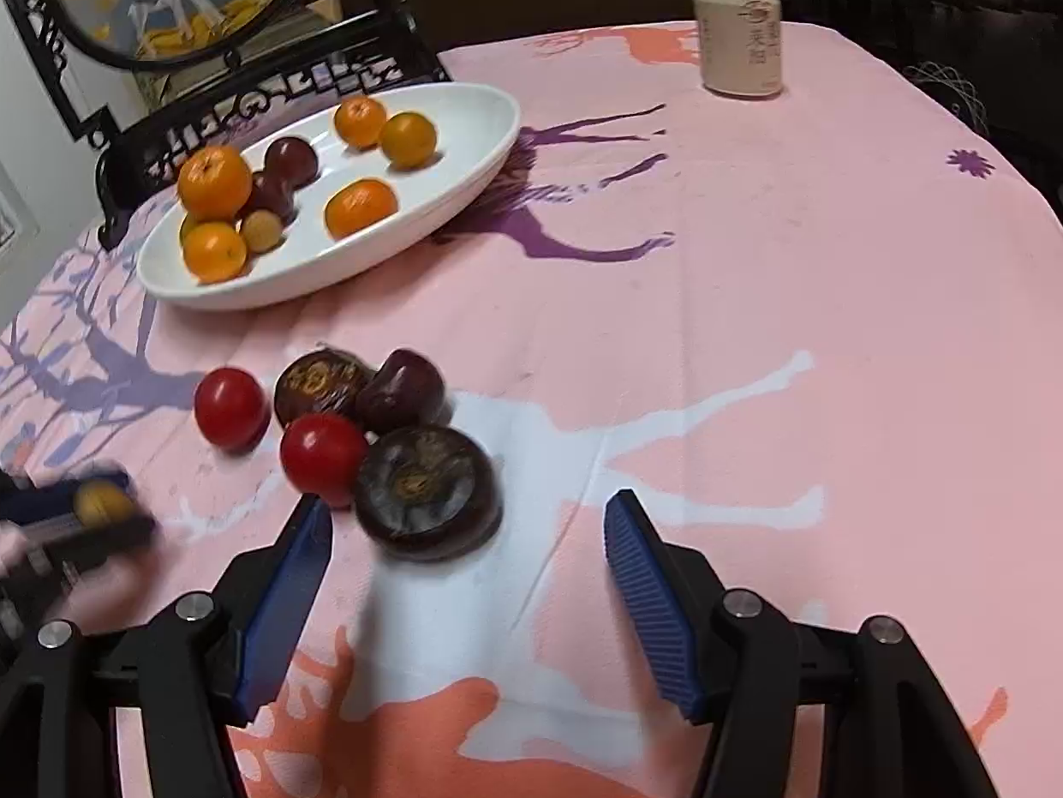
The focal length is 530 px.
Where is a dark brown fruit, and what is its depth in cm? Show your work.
Position in the image: (428, 501)
Edge pixels: (354, 507), (495, 479)
Size in the image = √((495 − 354)² + (507 − 479)²) = 144 px
Actual size ≈ 4.1 cm
Depth = focal length × actual size / size in the image = 530 × 4.1 / 144 = 15.1 cm
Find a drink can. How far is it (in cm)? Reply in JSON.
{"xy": [737, 9], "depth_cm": 25.9}
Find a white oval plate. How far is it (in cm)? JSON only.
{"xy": [476, 118], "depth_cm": 32.0}
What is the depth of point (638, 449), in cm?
15.3
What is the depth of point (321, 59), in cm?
44.2
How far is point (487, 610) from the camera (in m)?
0.13
